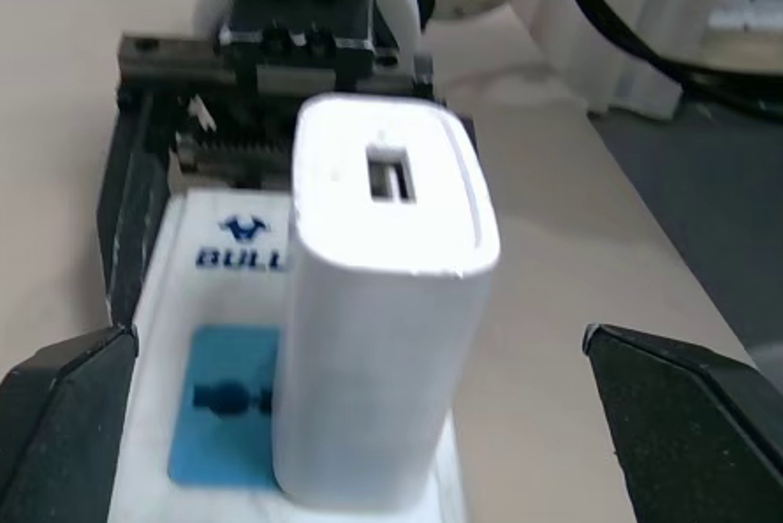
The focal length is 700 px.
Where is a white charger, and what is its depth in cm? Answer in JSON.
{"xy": [393, 224], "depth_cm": 8.6}
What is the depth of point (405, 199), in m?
0.091
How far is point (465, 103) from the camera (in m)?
0.280
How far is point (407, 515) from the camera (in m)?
0.108
